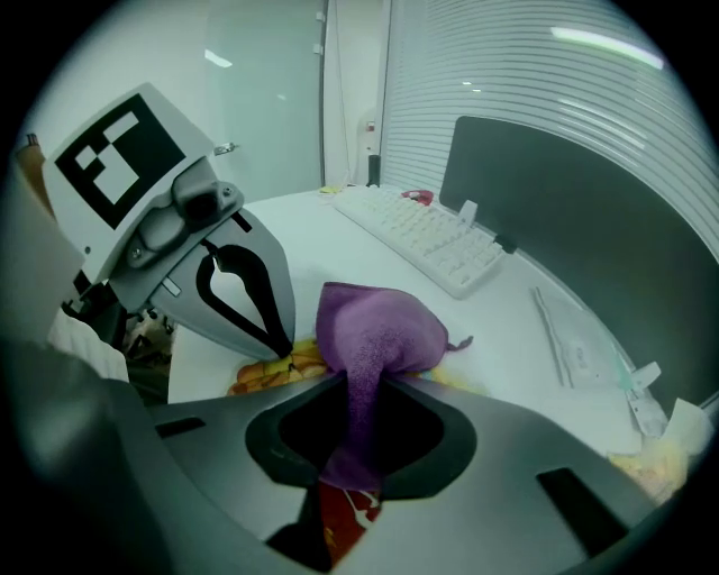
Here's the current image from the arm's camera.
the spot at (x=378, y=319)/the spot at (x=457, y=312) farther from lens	the spot at (x=457, y=312)
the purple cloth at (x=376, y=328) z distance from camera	11.6 centimeters
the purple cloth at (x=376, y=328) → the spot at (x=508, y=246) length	37.3 centimeters
